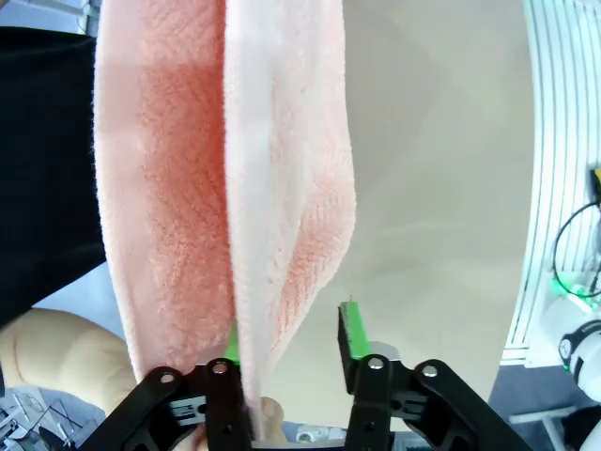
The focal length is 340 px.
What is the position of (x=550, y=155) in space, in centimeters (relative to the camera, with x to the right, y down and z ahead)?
(49.4, -14.9, 53.1)

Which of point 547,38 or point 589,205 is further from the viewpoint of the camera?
point 589,205

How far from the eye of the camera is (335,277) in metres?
0.536

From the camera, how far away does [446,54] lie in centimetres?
41.6

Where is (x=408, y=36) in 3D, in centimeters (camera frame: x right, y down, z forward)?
(15.7, -28.2, 42.0)

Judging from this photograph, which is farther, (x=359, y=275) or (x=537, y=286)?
(x=537, y=286)

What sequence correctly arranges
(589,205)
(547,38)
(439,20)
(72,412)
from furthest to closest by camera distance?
1. (72,412)
2. (589,205)
3. (547,38)
4. (439,20)

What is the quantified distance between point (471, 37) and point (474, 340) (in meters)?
0.490

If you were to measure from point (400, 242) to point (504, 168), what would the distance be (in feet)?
0.651

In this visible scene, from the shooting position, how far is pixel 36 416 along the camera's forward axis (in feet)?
8.563

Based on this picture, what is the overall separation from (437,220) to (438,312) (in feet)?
0.507

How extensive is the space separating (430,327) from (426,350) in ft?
0.157

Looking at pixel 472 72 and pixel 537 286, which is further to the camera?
pixel 537 286

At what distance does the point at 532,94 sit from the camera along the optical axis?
0.397m

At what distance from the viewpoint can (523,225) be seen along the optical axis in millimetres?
450

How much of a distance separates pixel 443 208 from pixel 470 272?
0.113 m

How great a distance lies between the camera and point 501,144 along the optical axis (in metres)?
0.430

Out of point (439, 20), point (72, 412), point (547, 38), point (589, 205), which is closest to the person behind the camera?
point (439, 20)

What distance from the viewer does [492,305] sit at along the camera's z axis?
0.493 m

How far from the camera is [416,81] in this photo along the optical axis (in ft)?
1.432

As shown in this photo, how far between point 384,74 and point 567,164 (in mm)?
434

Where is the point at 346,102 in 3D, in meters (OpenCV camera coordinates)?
(0.068, -0.185, 0.466)

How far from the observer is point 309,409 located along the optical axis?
2.038 feet
